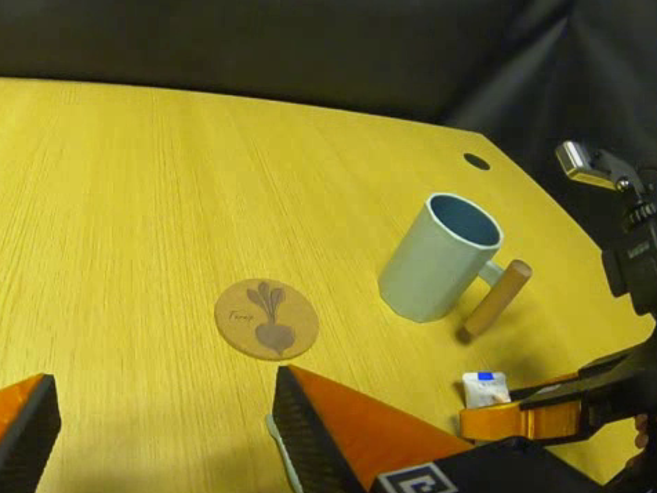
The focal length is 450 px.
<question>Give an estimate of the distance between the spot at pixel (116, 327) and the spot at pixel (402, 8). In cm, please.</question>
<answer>I get 70.1 centimeters.</answer>
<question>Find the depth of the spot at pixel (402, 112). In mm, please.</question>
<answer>Looks like 815 millimeters.</answer>
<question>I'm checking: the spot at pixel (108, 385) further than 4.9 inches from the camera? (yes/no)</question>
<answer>yes</answer>
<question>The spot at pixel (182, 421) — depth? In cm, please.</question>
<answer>23.6 centimeters or so.</answer>
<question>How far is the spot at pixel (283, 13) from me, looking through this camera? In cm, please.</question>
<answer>It's 59.4 centimeters away.</answer>
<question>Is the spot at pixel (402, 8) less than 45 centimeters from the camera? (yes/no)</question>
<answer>no</answer>
